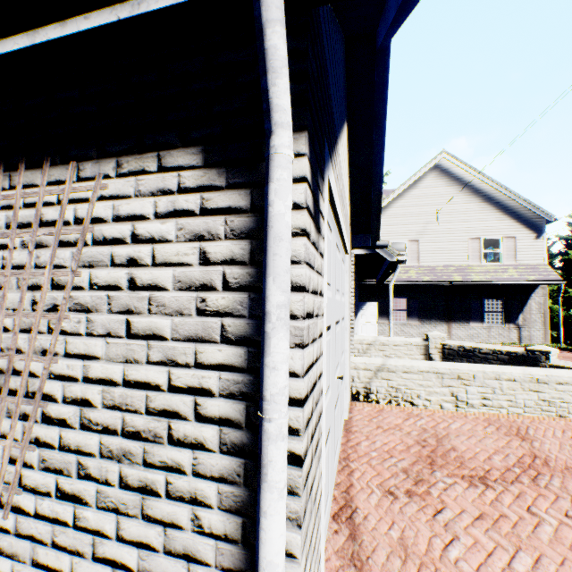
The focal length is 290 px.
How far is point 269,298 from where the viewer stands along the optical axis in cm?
109

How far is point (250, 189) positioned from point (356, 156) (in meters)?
4.44

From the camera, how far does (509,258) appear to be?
1611 cm

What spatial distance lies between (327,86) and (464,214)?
18333mm

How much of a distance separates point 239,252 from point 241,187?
0.30 meters

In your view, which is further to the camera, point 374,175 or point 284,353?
point 374,175

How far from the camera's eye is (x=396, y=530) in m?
2.89

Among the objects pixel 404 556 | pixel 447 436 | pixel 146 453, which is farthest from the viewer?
pixel 447 436

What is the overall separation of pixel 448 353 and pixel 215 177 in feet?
26.8

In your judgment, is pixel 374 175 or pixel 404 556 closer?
pixel 404 556

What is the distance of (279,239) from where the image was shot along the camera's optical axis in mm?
1100

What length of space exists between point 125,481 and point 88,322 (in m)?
0.79

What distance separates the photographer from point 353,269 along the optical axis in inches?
334

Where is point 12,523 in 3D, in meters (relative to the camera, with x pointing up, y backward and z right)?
(-1.25, -1.50, -1.44)

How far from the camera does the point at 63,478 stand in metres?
1.44

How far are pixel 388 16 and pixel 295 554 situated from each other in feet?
10.9

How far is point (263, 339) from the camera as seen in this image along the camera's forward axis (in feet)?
3.60

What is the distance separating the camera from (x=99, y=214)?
1.50 m

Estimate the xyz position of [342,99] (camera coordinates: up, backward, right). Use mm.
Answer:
(2286, -3508, 696)

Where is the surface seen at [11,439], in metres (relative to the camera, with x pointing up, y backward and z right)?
(-0.81, -1.51, -1.45)

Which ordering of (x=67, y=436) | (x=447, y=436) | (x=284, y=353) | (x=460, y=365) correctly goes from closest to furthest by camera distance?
(x=284, y=353)
(x=67, y=436)
(x=447, y=436)
(x=460, y=365)

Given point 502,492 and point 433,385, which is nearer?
point 502,492

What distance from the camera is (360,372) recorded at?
5.84 metres
